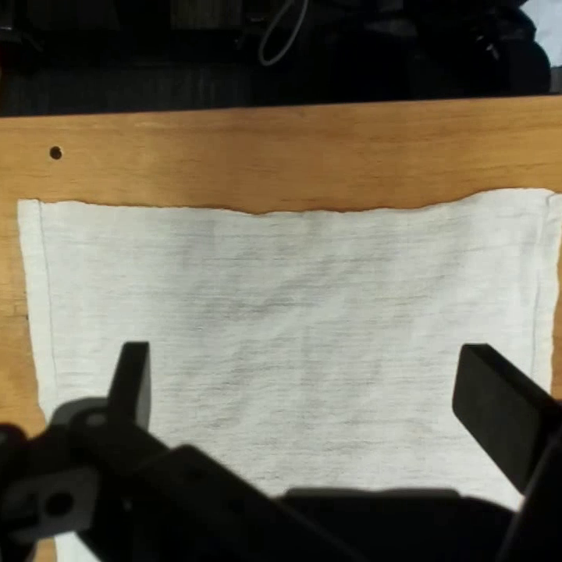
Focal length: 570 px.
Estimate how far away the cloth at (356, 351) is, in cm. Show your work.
True size ≈ 39.7 cm
Endpoints: (33, 358), (552, 347)
Size in the image = √((552 - 33)² + (358 - 347)²) = 519 px
Distance from the camera = focal length × true size / size in the image = 570 × 39.7 / 519 = 43.6 cm
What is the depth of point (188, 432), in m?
0.447
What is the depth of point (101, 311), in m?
0.427
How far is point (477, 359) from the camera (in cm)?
14.9
